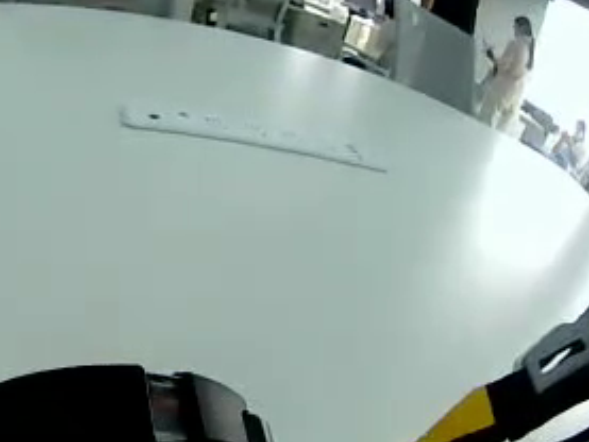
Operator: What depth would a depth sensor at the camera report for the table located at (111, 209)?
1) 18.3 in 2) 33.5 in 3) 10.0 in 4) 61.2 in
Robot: 3
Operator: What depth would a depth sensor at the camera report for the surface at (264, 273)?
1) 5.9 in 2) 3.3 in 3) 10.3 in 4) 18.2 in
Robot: 3
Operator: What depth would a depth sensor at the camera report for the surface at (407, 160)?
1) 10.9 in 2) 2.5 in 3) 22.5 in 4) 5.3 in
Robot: 3
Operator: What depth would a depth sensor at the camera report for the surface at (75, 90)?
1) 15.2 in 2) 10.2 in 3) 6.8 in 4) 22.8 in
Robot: 1
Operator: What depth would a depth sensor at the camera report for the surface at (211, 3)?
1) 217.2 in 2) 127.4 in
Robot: 2
